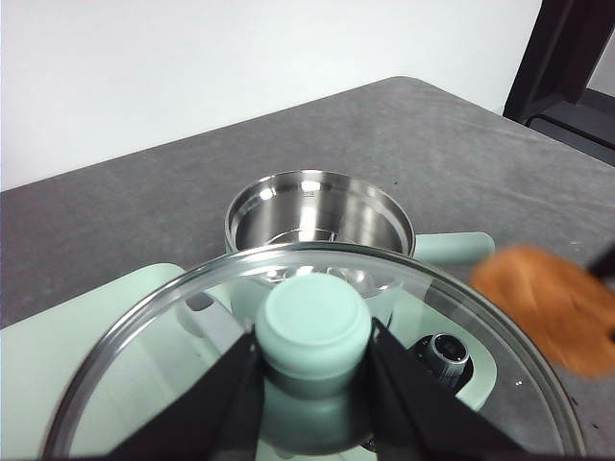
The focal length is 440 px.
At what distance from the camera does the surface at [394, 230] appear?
38.0 cm
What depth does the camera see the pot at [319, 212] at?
42.6 cm
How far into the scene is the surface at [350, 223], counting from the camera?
42.0 cm
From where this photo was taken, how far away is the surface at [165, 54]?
61.3 cm
